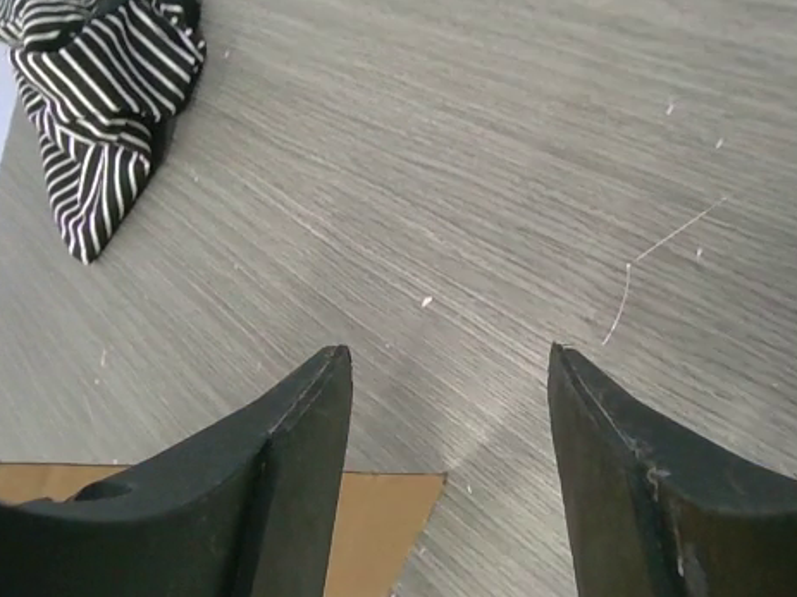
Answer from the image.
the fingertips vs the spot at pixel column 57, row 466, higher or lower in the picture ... Higher
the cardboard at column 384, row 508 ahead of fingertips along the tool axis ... 0.013 m
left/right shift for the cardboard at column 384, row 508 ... Left: 0.024 m
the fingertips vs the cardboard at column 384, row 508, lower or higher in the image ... Higher
